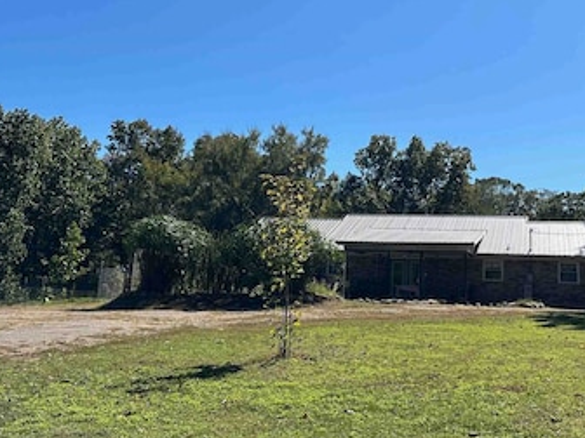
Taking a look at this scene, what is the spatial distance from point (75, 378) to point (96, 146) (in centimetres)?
3751

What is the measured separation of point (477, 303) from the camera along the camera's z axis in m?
27.7

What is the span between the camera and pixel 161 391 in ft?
25.7

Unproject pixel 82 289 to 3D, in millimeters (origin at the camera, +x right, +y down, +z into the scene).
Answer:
(-11876, 3988, 41559)

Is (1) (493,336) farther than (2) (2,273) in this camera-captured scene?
No

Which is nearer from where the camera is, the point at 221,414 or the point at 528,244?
the point at 221,414

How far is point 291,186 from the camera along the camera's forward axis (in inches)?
431

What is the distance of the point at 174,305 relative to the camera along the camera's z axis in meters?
24.3

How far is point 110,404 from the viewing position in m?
7.22

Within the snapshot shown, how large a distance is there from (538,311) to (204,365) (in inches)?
622

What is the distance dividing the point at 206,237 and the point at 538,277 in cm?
1362

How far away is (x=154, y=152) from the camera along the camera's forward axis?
50897 mm

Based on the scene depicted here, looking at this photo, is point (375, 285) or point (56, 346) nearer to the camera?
point (56, 346)

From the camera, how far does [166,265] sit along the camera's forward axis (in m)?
25.5

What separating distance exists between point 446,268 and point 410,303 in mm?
4121

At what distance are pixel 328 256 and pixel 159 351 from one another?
13.6 meters

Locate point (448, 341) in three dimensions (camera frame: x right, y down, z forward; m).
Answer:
(2.78, 2.18, 12.17)

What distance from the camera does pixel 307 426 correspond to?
236 inches

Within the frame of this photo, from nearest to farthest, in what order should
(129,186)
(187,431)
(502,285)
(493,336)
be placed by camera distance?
(187,431) < (493,336) < (502,285) < (129,186)

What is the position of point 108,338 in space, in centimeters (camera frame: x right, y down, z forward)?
(-344, 225, 1374)

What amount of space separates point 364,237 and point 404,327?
15376 mm

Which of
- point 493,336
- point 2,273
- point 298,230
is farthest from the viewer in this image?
point 2,273

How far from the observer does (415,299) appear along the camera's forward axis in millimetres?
28477
